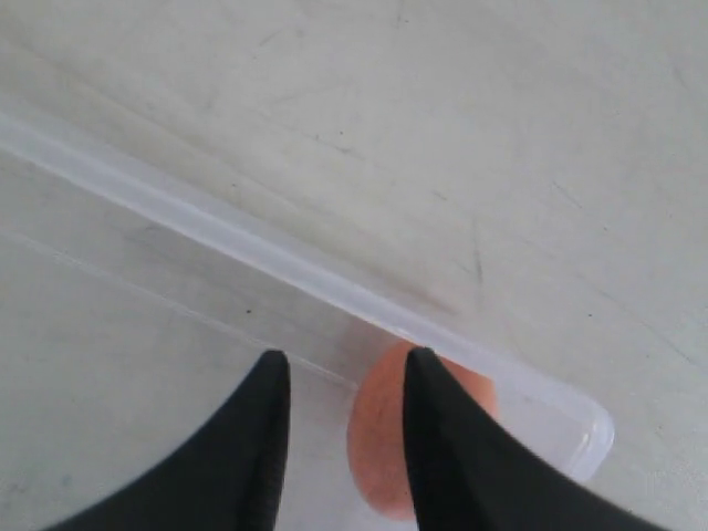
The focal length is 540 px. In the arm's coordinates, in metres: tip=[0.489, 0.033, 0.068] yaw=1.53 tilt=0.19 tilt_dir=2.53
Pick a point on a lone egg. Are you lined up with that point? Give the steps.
Lone egg: pixel (376, 454)
Where the gripper would land: (326, 294)
Error right in the picture ≈ 0.013 m
Error up in the picture ≈ -0.038 m
Picture right, in the arm's axes = (cos(yaw), sin(yaw)) = (cos(1.53), sin(1.53)) = (0.041, 0.999)
Picture up, in the arm's axes = (-sin(yaw), cos(yaw)) = (-0.999, 0.041)
Move = error right × picture right + error up × picture up = 0.013 × (0.041, 0.999) + (-0.038) × (-0.999, 0.041) = (0.038, 0.011) m
Target = tip + move = (0.489, 0.033) + (0.038, 0.011) = (0.527, 0.044) m
Distance to move = √(0.038² + 0.011²) = 0.040 m
Lined up (within 0.02 m)? 0.040 ≥ 0.02, so no
